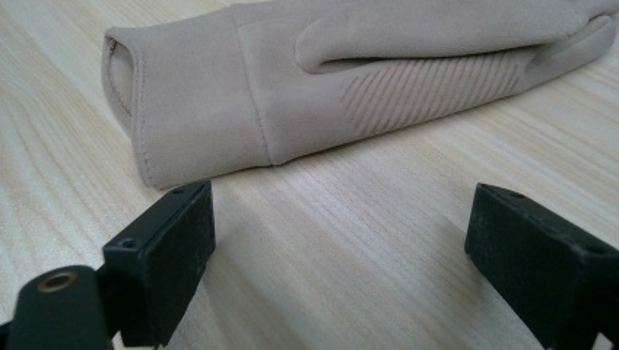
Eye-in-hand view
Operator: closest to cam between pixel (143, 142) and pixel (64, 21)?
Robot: Pixel (143, 142) is closest.
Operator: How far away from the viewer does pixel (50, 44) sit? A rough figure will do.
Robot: Its depth is about 15 cm.
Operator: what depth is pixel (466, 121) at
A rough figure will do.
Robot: Approximately 13 cm.
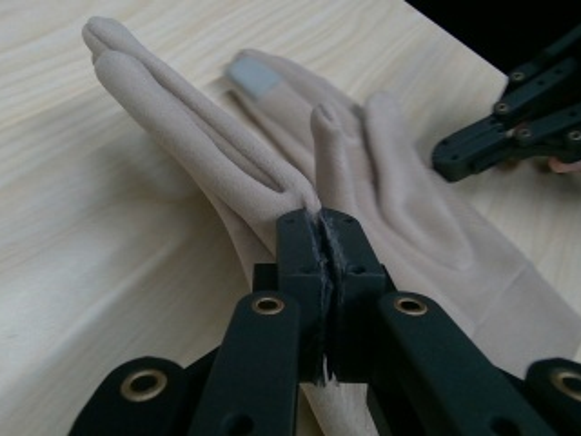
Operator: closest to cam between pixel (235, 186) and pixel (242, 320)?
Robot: Pixel (242, 320) is closest.
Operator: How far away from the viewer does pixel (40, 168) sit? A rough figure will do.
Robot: Its depth is about 16 cm.
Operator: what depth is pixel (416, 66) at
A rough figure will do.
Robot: Approximately 32 cm.
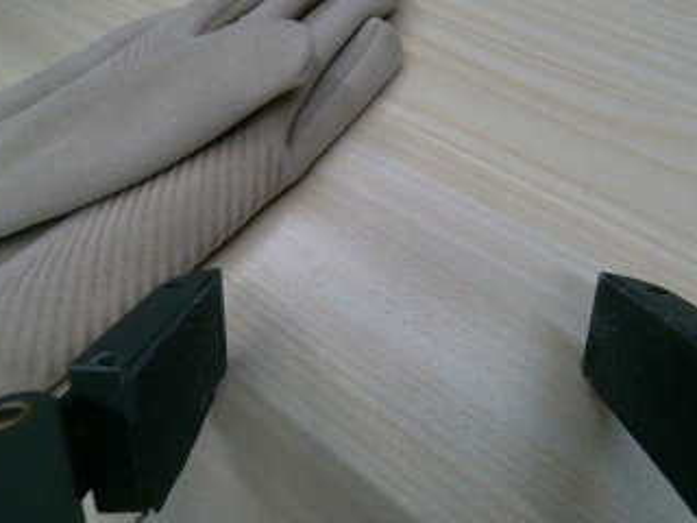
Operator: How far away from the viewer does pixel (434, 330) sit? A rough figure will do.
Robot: Its depth is about 11 cm.
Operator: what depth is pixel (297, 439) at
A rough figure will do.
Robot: Approximately 10 cm.
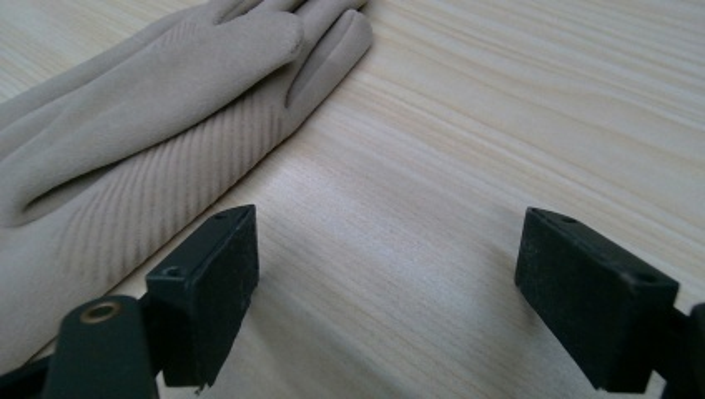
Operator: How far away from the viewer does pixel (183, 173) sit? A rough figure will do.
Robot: Its depth is about 12 cm.
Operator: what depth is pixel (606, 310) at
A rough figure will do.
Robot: Approximately 6 cm.
